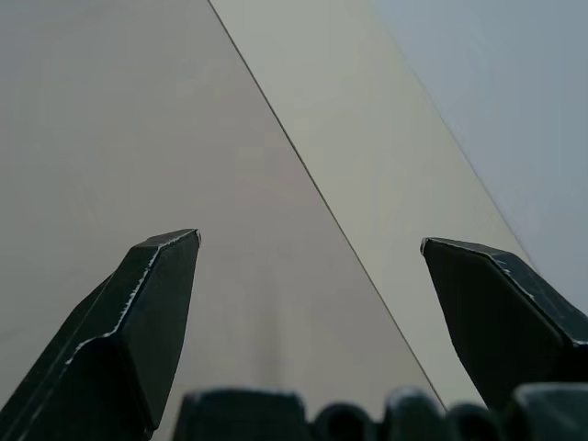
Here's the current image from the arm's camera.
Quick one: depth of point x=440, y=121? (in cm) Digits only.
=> 57.8
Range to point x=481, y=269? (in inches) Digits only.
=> 2.9
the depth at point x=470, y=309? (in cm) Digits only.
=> 7.7
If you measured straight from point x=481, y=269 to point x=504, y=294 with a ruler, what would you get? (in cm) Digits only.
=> 0.8
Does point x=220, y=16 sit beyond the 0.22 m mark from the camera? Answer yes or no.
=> Yes
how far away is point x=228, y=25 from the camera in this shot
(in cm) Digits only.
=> 32.4
